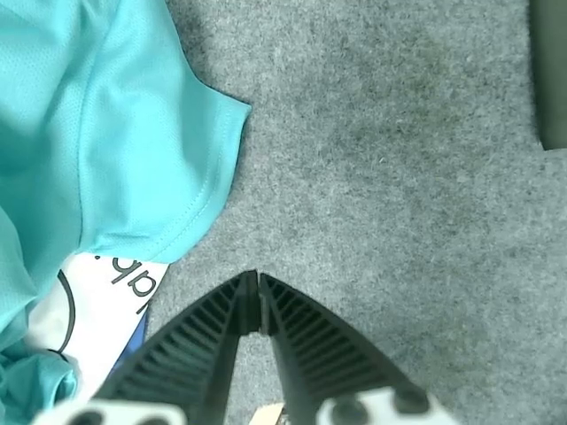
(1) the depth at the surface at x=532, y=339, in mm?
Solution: 240mm.
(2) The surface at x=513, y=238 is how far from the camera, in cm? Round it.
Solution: 23cm.
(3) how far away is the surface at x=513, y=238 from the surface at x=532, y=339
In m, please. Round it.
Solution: 0.06m.
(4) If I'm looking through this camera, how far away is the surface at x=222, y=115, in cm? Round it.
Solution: 22cm.
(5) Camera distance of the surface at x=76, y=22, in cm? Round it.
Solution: 17cm.
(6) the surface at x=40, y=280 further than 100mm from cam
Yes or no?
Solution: Yes.
